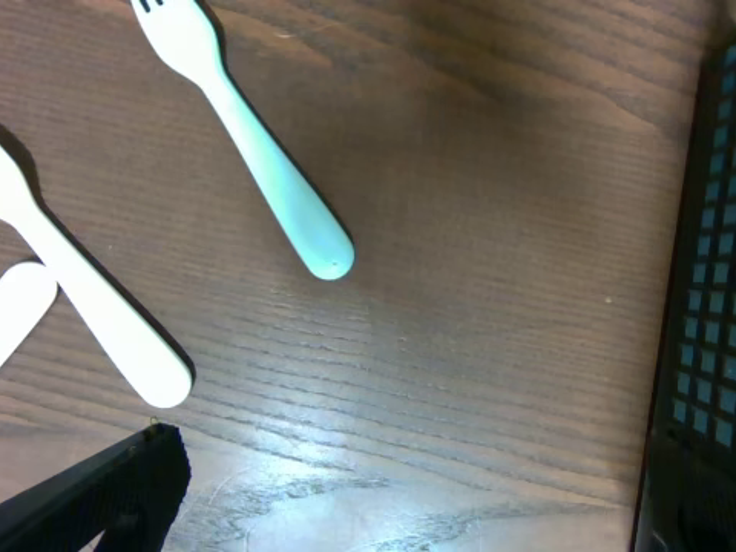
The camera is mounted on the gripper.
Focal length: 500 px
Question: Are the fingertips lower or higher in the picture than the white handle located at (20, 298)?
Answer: The fingertips are lower in the picture.

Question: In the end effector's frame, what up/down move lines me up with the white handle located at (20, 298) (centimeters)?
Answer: The gripper's vertical error to the white handle located at (20, 298), expressed in its own frame, is 2.9 centimeters down.

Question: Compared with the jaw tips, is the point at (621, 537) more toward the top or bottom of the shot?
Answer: The point at (621, 537) is nearer the bottom of the shot than the jaw tips.

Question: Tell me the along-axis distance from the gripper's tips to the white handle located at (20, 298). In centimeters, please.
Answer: 11.5 centimeters in the pointing direction.

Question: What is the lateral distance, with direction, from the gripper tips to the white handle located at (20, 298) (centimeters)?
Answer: For the white handle located at (20, 298): 16.8 centimeters to the left.

